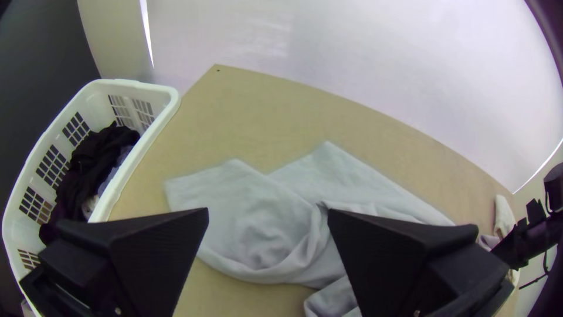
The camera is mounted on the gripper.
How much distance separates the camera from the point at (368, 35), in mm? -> 366 mm.
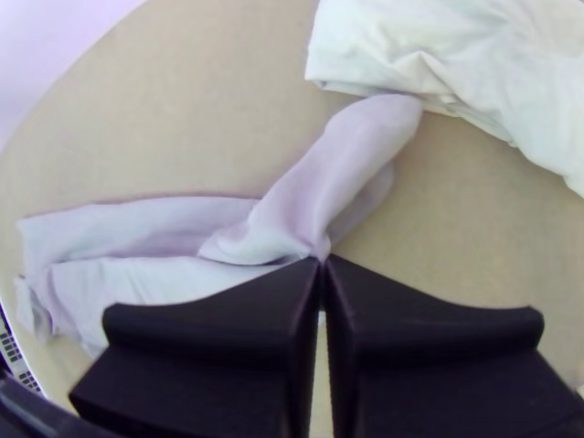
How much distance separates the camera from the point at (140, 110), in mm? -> 306 mm.
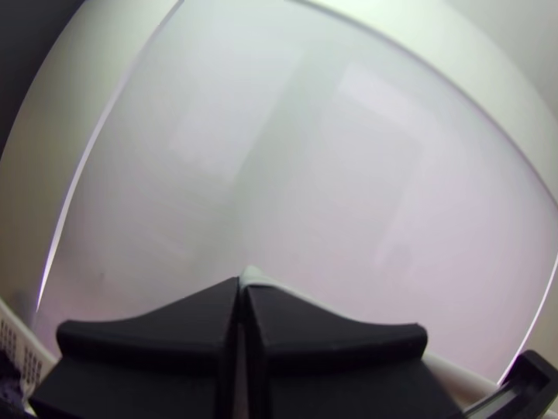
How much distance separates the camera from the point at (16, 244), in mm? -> 687 mm.
